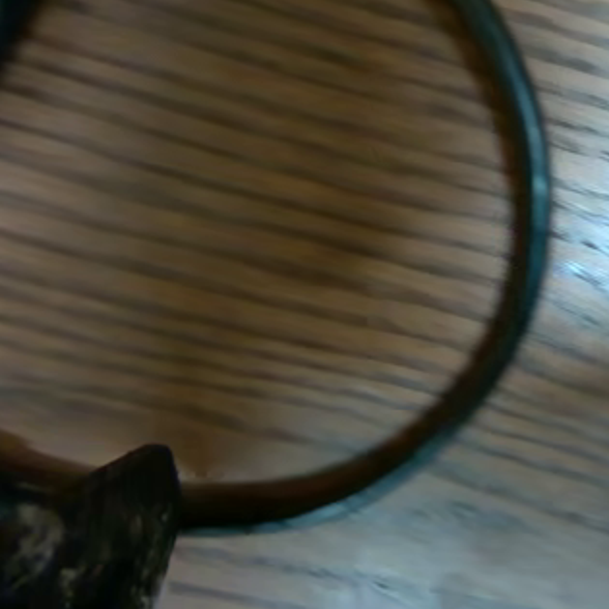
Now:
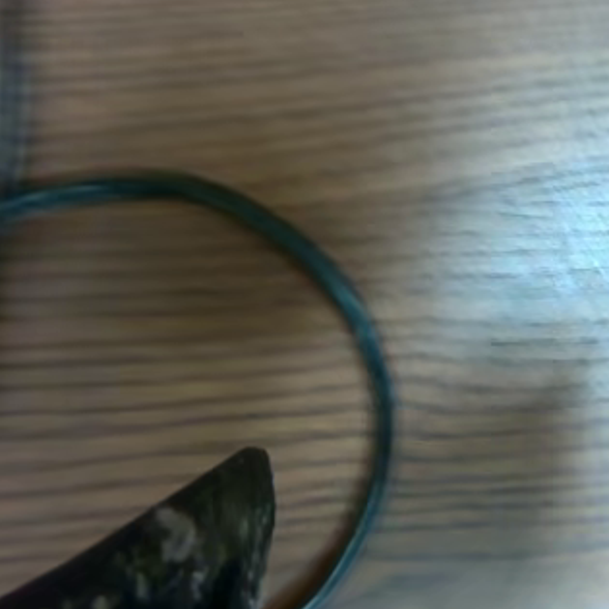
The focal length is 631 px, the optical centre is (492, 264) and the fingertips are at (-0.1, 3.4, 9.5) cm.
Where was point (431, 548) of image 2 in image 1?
[516, 487]
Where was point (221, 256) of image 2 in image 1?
[386, 20]
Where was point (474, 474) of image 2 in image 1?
[600, 415]
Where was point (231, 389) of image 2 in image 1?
[338, 204]
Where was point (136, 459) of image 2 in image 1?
[189, 250]
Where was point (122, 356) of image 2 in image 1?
[211, 111]
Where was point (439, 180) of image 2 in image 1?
out of view
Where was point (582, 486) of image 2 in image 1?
out of view
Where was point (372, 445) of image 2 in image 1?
[487, 336]
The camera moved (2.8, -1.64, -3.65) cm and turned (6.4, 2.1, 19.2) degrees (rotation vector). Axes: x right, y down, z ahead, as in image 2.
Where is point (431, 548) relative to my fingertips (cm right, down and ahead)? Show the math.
In image 1: (516, 487)
Lens distortion: small
Corrected for the turn = (516, 487) rotated by (-6.4, -2.1, -19.2) degrees = (581, 550)
Shift in x = 581 - 431 = 150 px
Pixels from centre = 581 - 492 = 89 px
Depth = (focal length × move right - pixels from centre × move ahead) / shift = (631 × 2.8 - 89 × (-3.65)) / 150 = (1766.8 - (-324.85)) / 150 = 2091.65 / 150 = 13.9 cm
Right of the camera = (x - centre x) × depth / focal length = (431 - 492) × 13.9 / 631 = -1.3 cm
Down from the camera = (y - centre y) × depth / focal length = (548 - 264) × 13.9 / 631 = 6.3 cm
Offset = (right, down, depth) - fingertips = (-1.3, 6.3, 13.9) - (-0.1, 3.4, 9.5) = (-1.2, 2.9, 4.4) cm
Would closing now pinch that exact spot? no
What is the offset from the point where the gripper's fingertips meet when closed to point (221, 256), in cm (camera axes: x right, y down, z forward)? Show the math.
In image 1: (386, 20)
Lens distortion: small
Corrected for the turn = (386, 20) rotated by (-6.4, -2.1, -19.2) degrees = (305, 145)
Shift in y = 145 - 256 = -111 px
Pixels from centre = 145 - 264 = -119 px
Depth = (focal length × move down - pixels from centre × move ahead) / shift = (631 × (-1.64) - (-119) × (-3.65)) / (-111) = (-1034.84 - 434.35) / (-111) = -1469.19 / (-111) = 13.2 cm
Right of the camera = (x - centre x) × depth / focal length = (221 - 492) × 13.2 / 631 = -5.7 cm
Down from the camera = (y - centre y) × depth / focal length = (256 - 264) × 13.2 / 631 = -0.2 cm
Offset = (right, down, depth) - fingertips = (-5.7, -0.2, 13.2) - (-0.1, 3.4, 9.5) = (-5.6, -3.6, 3.7) cm
Would closing now pinch that exact spot? no
